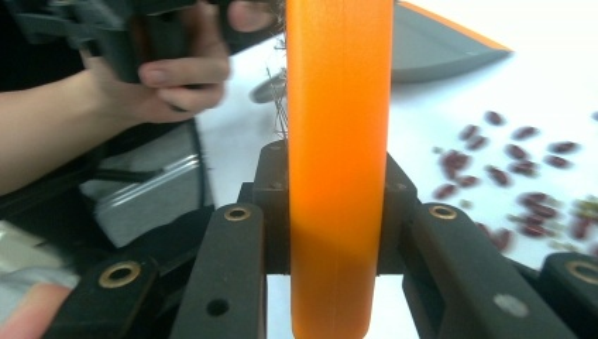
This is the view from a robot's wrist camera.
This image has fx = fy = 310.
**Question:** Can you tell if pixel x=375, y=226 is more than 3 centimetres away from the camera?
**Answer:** yep

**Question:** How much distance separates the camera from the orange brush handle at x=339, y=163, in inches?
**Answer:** approximately 2.5 inches

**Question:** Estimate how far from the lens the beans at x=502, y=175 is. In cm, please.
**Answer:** approximately 22.9 centimetres

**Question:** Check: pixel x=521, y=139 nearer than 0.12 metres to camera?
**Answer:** nope

